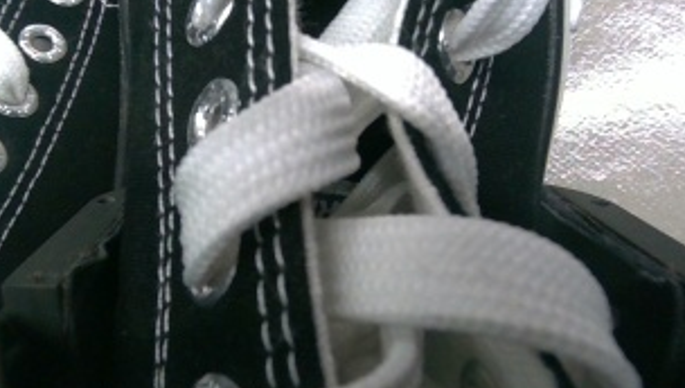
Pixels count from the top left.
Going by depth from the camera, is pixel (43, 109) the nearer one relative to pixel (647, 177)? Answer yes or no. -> Yes
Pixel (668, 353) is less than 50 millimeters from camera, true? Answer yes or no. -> No
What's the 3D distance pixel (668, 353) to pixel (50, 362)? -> 83 millimeters
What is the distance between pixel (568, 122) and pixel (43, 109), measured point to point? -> 271 millimeters
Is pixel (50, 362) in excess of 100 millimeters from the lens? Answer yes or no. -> No
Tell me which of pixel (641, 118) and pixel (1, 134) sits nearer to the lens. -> Pixel (1, 134)
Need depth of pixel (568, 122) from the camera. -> 295 millimeters
